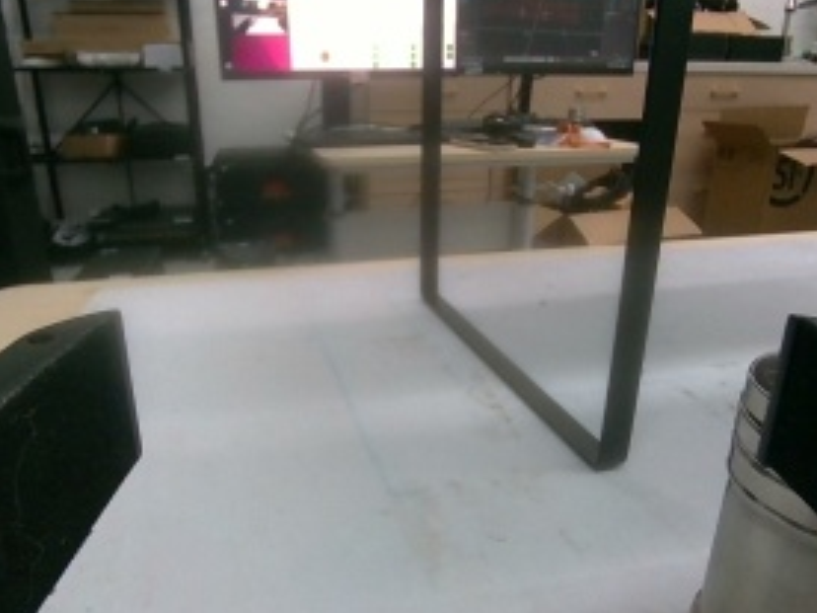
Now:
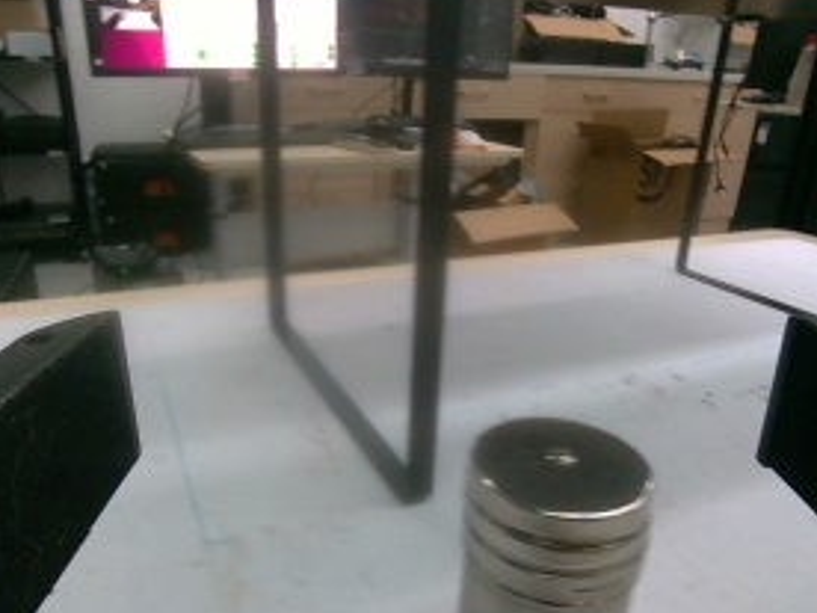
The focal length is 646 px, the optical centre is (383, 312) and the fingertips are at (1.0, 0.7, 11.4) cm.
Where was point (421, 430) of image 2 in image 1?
[621, 394]
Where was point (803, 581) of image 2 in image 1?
out of view
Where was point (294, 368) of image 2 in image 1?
[452, 337]
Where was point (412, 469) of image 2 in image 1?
[608, 434]
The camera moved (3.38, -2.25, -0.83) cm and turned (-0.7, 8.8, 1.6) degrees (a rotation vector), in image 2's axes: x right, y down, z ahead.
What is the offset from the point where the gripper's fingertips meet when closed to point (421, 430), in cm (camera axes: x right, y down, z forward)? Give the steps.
Match in image 1: (621, 394)
Lens distortion: small
With the camera's turn undone = (621, 394) rotated by (0.7, -8.8, -1.6) degrees = (515, 378)
Parallax in x = 515 − 421 = 94 px
Pixels from centre = 515 − 383 = 132 px
Depth = (focal length × move right − pixels from centre × move ahead) / parallax = (646 × 3.38 − 132 × (-0.83)) / 94 = (2183.48 − (-109.56)) / 94 = 2293.04 / 94 = 24.4 cm
Right of the camera = (x − centre x) × depth / focal length = (421 − 383) × 24.4 / 646 = 1.4 cm
Down from the camera = (y − centre y) × depth / focal length = (430 − 312) × 24.4 / 646 = 4.5 cm
From the fingertips = (right, down, depth) − fingertips = (1.4, 4.5, 24.4) − (1.0, 0.7, 11.4) = (0.4, 3.8, 13.0) cm
Is that point where the fingertips would close? no
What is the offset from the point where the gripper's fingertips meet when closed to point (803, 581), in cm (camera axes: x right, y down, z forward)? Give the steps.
Match in image 1: out of view, so can't triangulate
Depth ≈ 21.9 cm
Right of the camera ≈ 14.4 cm
Down from the camera ≈ 9.2 cm
From the fingertips = (right, down, depth) − fingertips = (14.4, 9.2, 21.9) − (1.0, 0.7, 11.4) = (13.4, 8.5, 10.5) cm
Is that point where the fingertips would close? no
